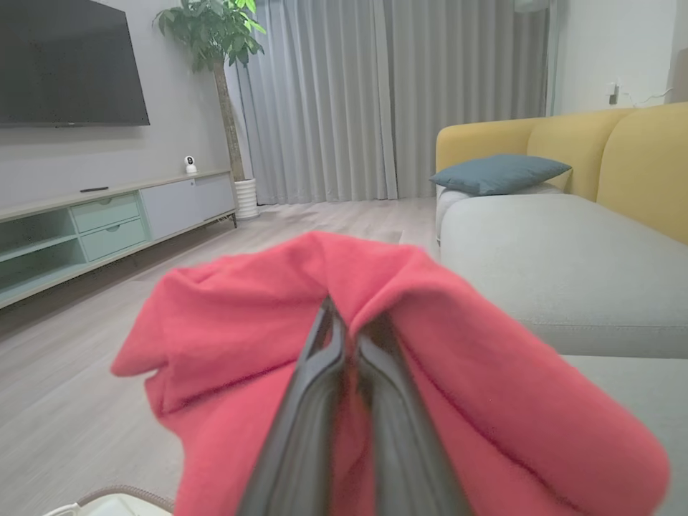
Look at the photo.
the surface at (417,173) z-depth - 3.66 m.
Euclidean distance the surface at (119,103) to the surface at (274,237) - 1.30 m.
less depth (the surface at (494,277) vs the surface at (119,103)) - The surface at (494,277).
